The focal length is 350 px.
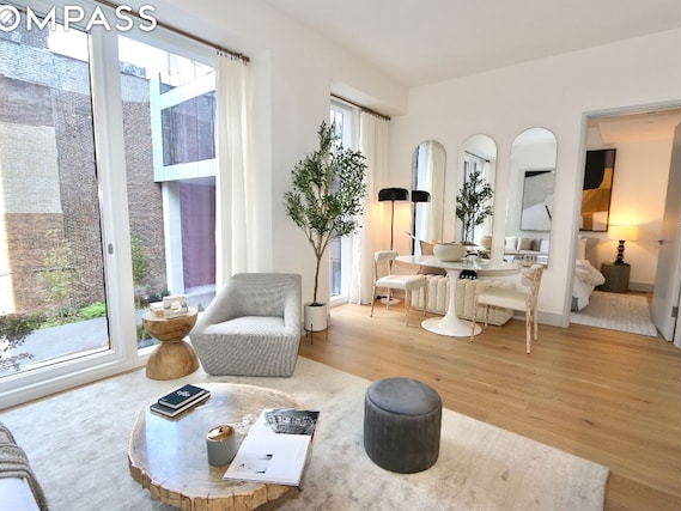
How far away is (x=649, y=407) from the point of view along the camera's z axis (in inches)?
94.3

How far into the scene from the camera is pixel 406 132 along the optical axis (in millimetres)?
5139

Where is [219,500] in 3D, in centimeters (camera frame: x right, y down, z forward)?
(-40, 81, 116)

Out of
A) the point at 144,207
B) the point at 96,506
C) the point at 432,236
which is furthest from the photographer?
the point at 432,236

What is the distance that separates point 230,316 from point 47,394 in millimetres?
1302

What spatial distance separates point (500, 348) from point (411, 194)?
2.54 m

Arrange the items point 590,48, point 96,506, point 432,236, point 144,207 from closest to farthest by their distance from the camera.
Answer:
point 96,506 → point 144,207 → point 590,48 → point 432,236

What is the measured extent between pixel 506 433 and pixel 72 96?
12.0ft

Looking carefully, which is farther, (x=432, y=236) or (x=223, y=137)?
(x=432, y=236)

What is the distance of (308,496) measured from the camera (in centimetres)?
161

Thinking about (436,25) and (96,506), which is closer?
(96,506)

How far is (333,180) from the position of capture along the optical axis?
3586 mm

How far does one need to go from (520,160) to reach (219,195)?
3481mm

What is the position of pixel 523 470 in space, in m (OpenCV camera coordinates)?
(0.93, 1.09, 1.77)

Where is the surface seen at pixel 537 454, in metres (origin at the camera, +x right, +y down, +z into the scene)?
(1.07, 1.08, 1.90)

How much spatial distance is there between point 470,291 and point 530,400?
1809 millimetres

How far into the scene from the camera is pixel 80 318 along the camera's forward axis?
2.67 m

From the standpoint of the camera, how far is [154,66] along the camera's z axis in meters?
2.93

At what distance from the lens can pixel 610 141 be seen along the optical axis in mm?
6123

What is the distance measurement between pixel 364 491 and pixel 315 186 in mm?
2785

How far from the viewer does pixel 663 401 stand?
8.13ft

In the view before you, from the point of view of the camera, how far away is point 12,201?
7.61 feet
